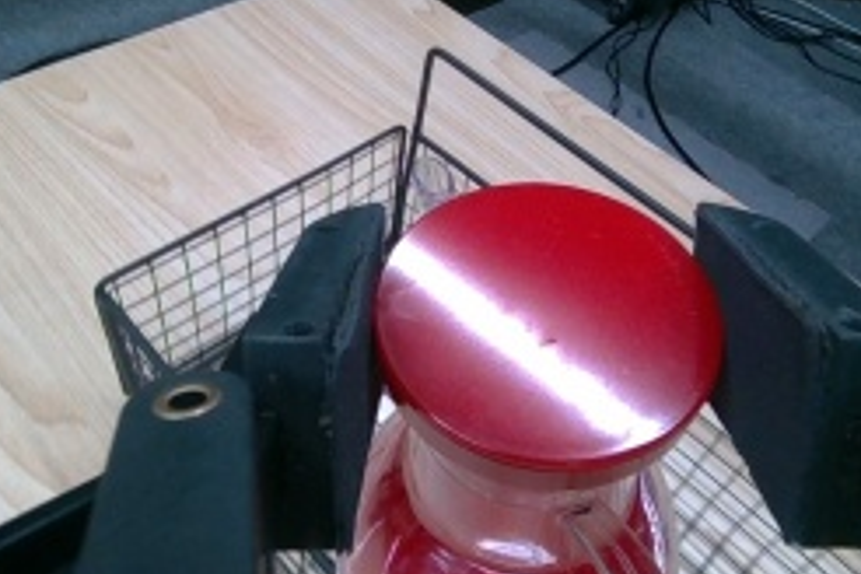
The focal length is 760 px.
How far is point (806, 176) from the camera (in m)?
1.464
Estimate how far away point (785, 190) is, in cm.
142.2
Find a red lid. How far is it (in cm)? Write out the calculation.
Pixel: (547, 320)
Opposite edges: (380, 306), (720, 349)
Apparent span = sqrt((720 - 380)^2 + (349 - 306)^2) = 343 px
Physical span: about 3.6 cm
Depth = focal length * physical span / apparent span = 760 * 3.6 / 343 = 8.0 cm
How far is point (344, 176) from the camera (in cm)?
42.0
